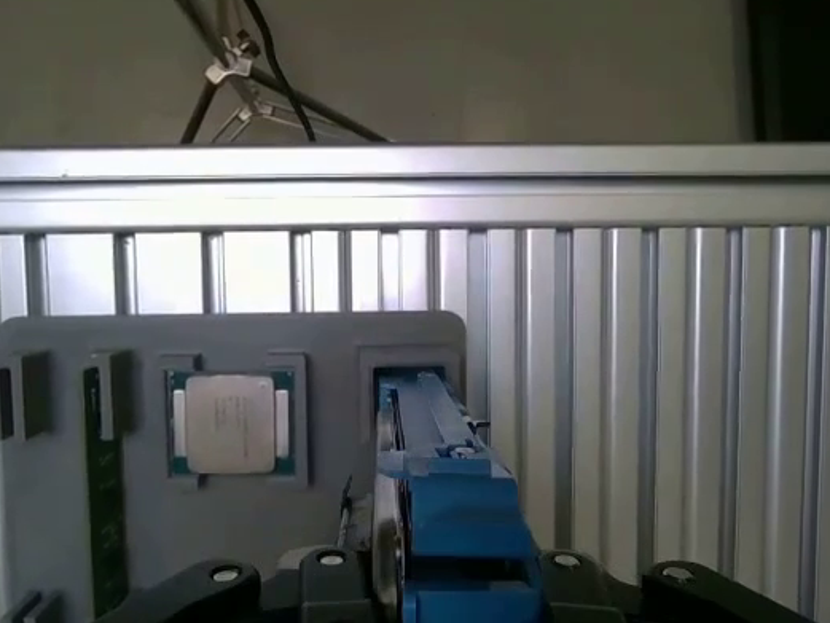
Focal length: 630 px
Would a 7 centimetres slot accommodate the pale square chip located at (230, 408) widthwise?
yes
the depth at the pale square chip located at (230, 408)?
about 26.3 centimetres
